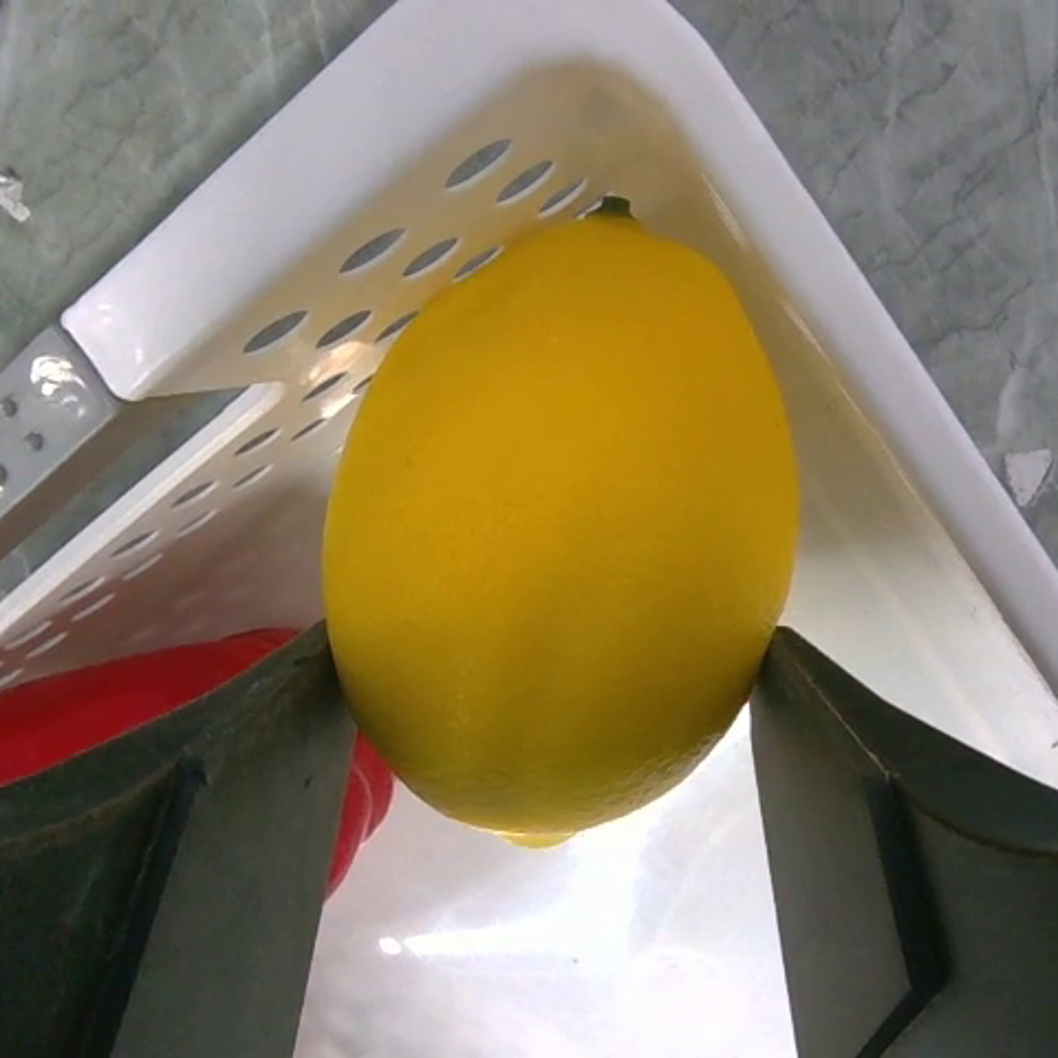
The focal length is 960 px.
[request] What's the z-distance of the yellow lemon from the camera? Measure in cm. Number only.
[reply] 11.1
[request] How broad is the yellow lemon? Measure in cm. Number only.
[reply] 5.9
